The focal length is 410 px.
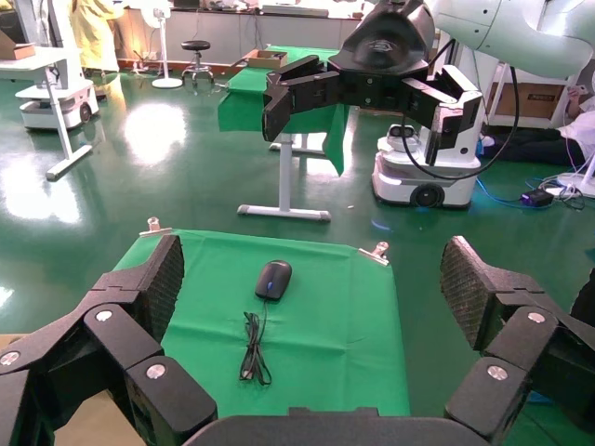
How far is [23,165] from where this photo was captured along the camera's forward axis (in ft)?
9.47

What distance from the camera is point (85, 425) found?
0.55m

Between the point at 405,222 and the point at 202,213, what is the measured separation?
1213mm

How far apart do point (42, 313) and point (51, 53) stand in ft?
5.86

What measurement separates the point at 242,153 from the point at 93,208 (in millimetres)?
1194

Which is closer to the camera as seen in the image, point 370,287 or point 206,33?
point 370,287

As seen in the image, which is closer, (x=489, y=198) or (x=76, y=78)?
(x=489, y=198)

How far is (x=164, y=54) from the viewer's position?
4.72 metres

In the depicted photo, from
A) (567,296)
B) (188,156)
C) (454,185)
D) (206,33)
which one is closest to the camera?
(567,296)

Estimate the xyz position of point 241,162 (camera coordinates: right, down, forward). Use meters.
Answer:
(-0.427, -0.460, 3.060)

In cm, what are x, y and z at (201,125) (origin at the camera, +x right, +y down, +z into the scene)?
(-87.1, -87.7, 364.3)

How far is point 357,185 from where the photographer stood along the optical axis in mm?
2744

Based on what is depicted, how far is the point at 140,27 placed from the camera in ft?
15.22

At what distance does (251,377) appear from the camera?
634 millimetres

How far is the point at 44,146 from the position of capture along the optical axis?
10.376 feet

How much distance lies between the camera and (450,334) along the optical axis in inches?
66.51

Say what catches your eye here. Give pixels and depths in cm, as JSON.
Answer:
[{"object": "mouse", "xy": [273, 280], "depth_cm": 79.2}]

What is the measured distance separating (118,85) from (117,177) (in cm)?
234.2
